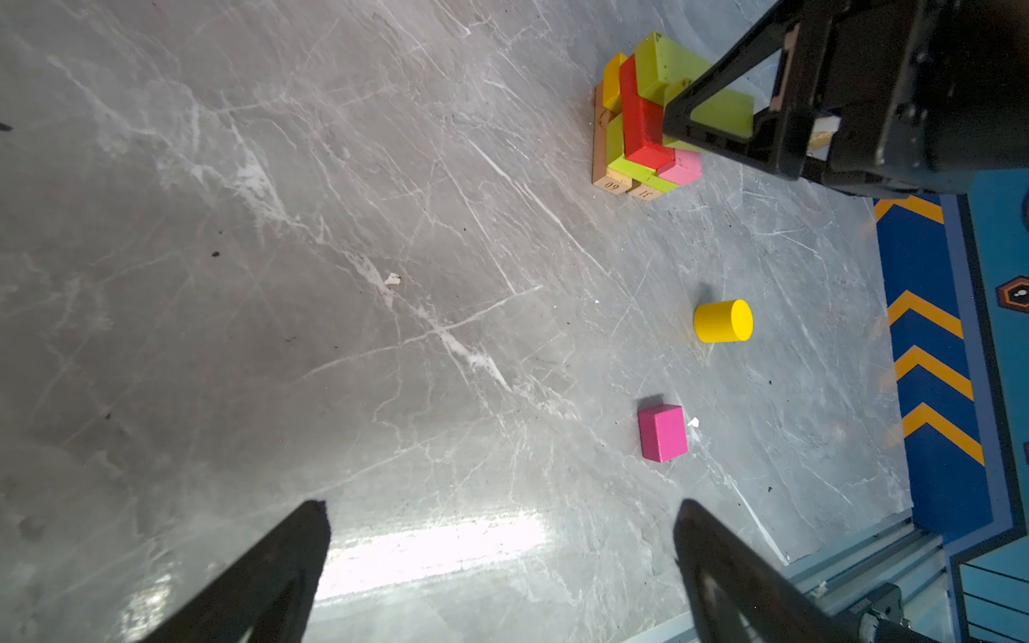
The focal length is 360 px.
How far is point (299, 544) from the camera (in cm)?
8.2
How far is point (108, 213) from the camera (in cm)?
13.3
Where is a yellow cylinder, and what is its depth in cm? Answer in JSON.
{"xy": [723, 322], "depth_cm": 27.6}
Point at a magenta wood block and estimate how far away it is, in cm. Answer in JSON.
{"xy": [684, 170], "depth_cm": 23.9}
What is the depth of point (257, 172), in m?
0.16
